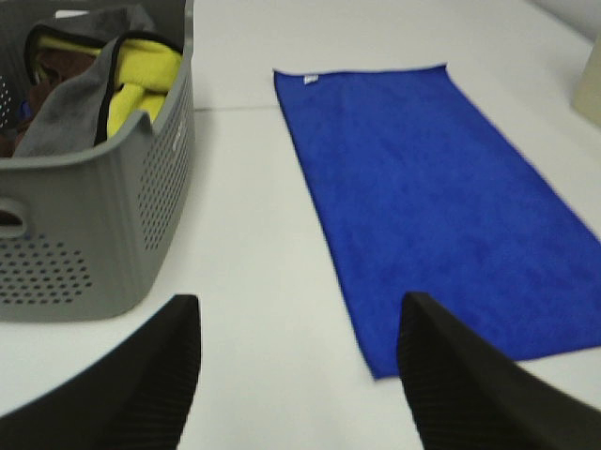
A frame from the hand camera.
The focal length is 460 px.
Quick one: depth of the yellow-green cloth at x=141, y=74? Reply in plain English.
In camera coordinates, the yellow-green cloth at x=141, y=74 has a depth of 55.2cm.
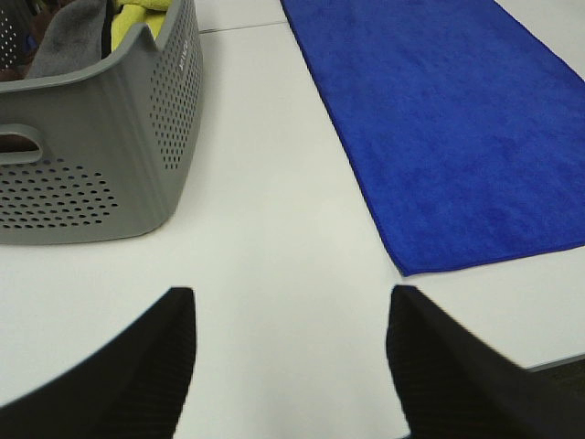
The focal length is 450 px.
Quick one: depth of the gray cloth at x=69, y=37? Reply in plain English.
In camera coordinates, the gray cloth at x=69, y=37 has a depth of 49.1cm.
